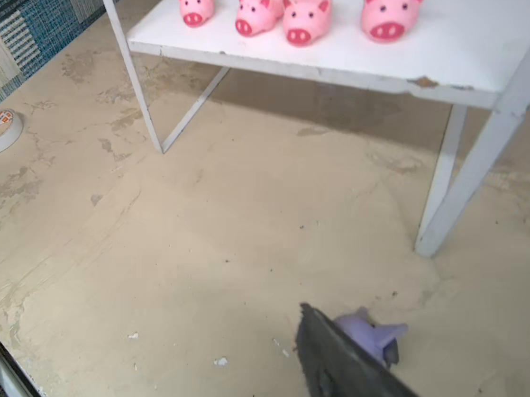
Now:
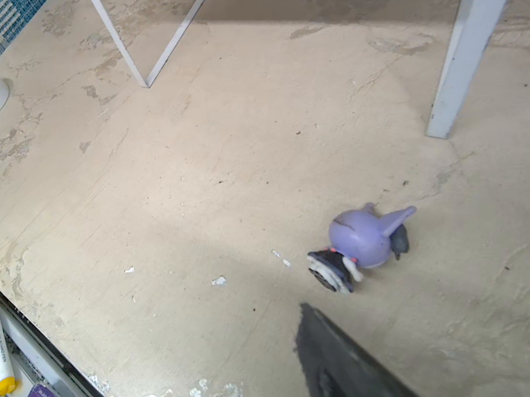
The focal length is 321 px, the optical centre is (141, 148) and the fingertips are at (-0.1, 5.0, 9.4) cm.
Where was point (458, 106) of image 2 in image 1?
[445, 234]
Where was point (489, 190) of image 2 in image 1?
[466, 314]
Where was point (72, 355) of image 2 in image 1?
out of view
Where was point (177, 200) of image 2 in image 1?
[184, 272]
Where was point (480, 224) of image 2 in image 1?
[458, 345]
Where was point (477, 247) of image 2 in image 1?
[455, 366]
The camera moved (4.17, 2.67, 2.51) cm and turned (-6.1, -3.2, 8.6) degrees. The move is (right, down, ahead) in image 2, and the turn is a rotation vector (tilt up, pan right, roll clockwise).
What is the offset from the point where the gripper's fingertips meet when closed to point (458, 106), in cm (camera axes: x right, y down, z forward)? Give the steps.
Same point in image 1: (445, 234)
Lens distortion: small, but non-square pixels can throw off triangulation
Estimated depth ≈ 20.8 cm
Right of the camera = (x − centre x) × depth ÷ focal length = (458 − 141) × 20.8 ÷ 321 = 20.5 cm
Down from the camera = (y − centre y) × depth ÷ focal length = (106 − 148) × 20.8 ÷ 321 = -2.7 cm
Offset = (right, down, depth) − fingertips = (20.5, -2.7, 20.8) − (-0.1, 5.0, 9.4) = (20.6, -7.7, 11.4) cm
Between the fingers? no
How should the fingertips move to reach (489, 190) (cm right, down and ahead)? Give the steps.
Same point in image 1: (466, 314)
Lens distortion: small, but non-square pixels can throw off triangulation
Estimated depth ≈ 20.9 cm
Right of the camera ≈ 22.7 cm
Down from the camera ≈ 2.5 cm
Offset = (right, down, depth) − fingertips = (22.7, 2.5, 20.9) − (-0.1, 5.0, 9.4) = (22.8, -2.5, 11.5) cm
Between the fingers? no
